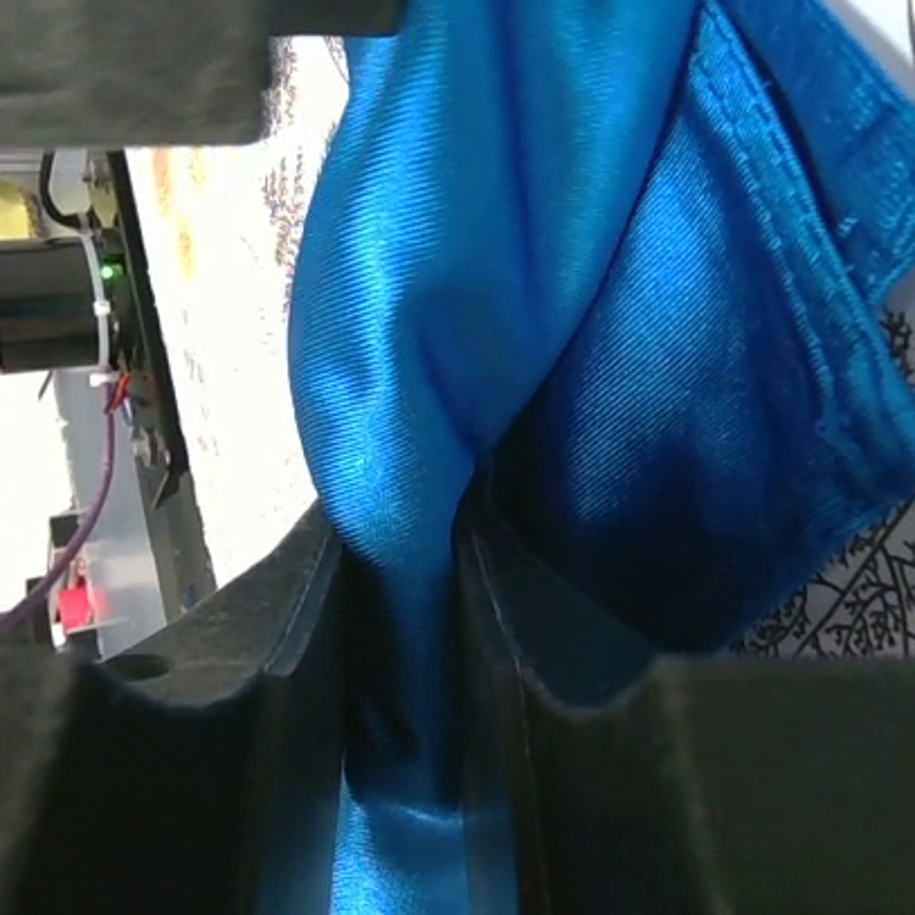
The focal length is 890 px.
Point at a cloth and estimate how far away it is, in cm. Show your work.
Position in the image: (542, 174)
Endpoints: (293, 374), (898, 374)
Apparent span = 898 - 293 = 605 px
Actual span ≈ 6.6 cm
Distance from the camera = focal length * actual span / apparent span = 890 * 6.6 / 605 = 9.7 cm
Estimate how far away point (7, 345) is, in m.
0.391
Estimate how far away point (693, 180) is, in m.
0.095
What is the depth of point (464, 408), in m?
0.109
